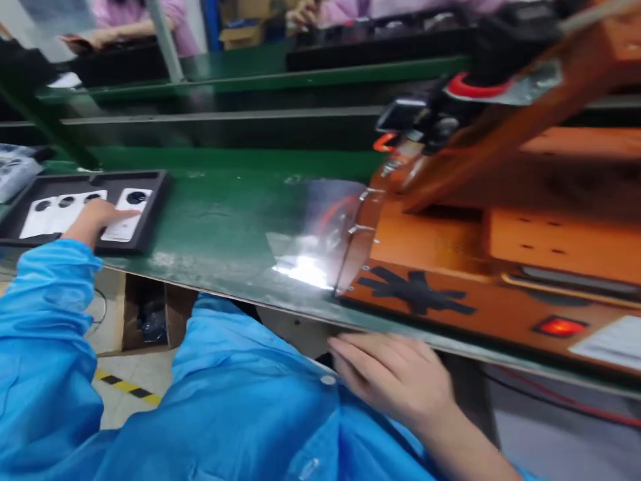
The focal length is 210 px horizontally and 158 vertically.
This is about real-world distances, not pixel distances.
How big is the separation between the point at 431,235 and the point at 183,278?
1.217 feet

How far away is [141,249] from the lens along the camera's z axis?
0.33 metres

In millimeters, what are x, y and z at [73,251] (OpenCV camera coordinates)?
(-327, 20, 189)

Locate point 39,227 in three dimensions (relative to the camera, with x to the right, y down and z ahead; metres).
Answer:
(-0.641, -0.047, 0.285)

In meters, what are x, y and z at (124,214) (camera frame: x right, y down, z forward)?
(-0.377, -0.078, 0.328)

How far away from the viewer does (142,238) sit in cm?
33.3

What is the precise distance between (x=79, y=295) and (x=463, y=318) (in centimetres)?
50.2

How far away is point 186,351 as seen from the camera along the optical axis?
16.27 inches

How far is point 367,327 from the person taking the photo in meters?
0.40

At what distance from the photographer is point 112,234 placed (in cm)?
32.5

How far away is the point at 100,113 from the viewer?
0.83m

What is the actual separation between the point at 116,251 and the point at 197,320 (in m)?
0.30

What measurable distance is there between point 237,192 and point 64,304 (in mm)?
428

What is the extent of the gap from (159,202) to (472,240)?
509mm

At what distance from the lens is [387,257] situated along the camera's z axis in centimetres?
33.9

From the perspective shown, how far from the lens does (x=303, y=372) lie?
366 millimetres

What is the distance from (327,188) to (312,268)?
23.7 centimetres

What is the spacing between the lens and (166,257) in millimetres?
356
